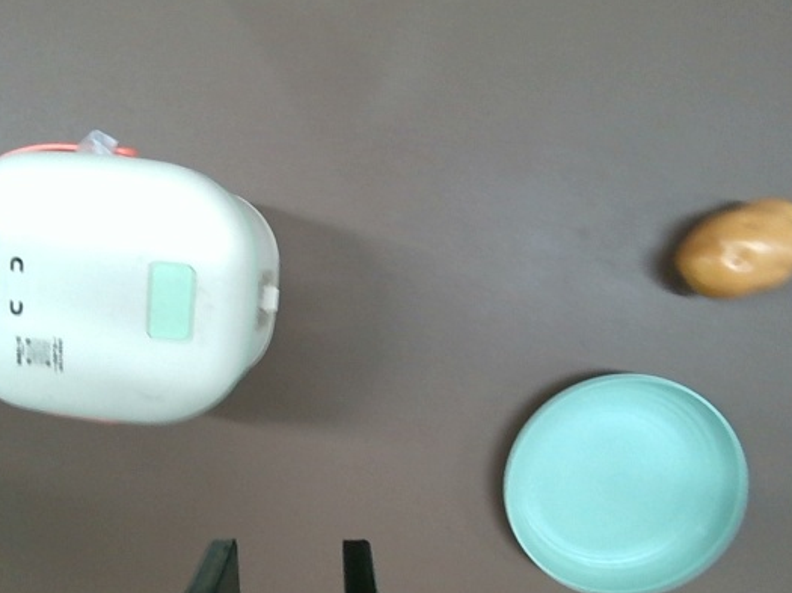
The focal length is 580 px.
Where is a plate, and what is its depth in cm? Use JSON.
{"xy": [626, 482], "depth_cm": 50.8}
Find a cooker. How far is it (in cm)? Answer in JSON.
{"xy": [107, 288], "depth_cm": 33.6}
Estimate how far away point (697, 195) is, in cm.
47.4
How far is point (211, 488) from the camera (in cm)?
54.7
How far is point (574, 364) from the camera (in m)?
0.503
